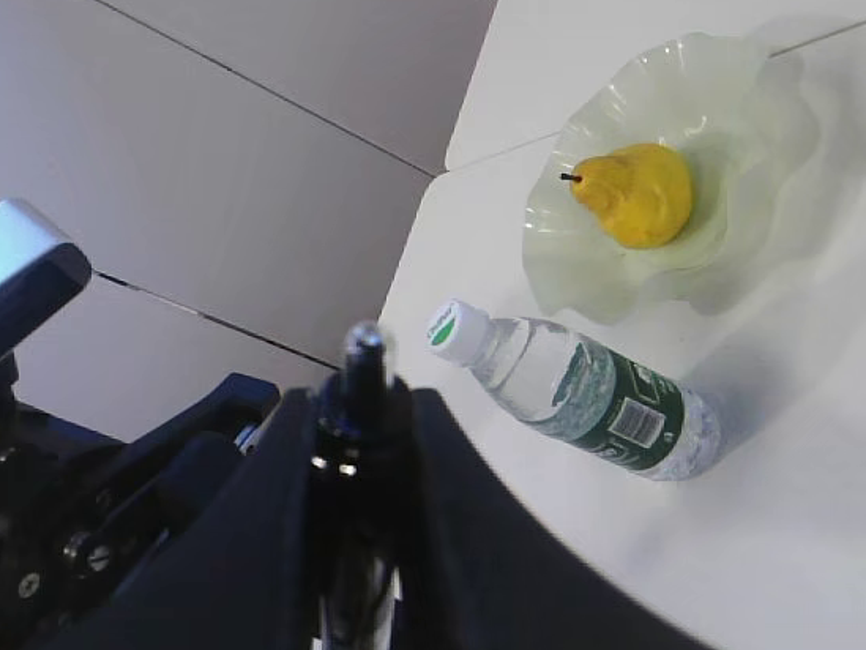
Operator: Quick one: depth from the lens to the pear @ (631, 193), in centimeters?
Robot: ~51.9 centimeters
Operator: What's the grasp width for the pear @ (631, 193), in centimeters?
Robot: ~7.0 centimeters
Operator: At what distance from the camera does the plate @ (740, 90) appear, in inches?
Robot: ~20.3 inches
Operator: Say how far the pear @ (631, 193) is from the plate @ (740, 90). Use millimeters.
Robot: ~97 millimeters
